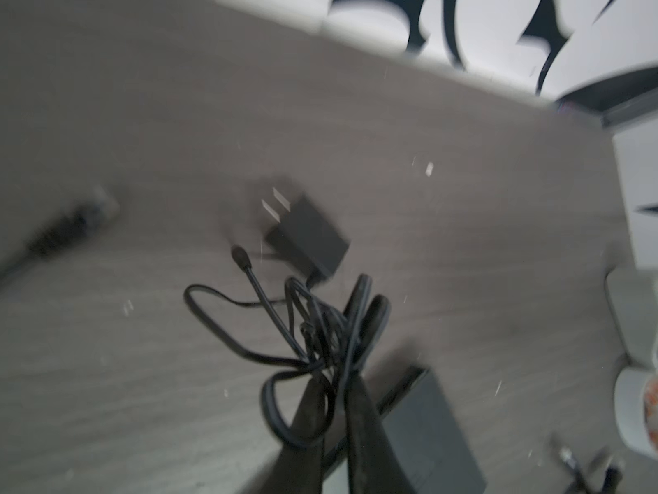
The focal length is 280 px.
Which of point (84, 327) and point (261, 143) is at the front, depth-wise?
Point (84, 327).
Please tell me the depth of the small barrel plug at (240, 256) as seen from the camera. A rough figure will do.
Approx. 194 millimetres.
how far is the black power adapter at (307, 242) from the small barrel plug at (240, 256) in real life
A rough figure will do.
Approx. 49 millimetres.
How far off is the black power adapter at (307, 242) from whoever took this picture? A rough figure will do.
Approx. 187 millimetres.
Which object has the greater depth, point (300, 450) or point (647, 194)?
Point (647, 194).
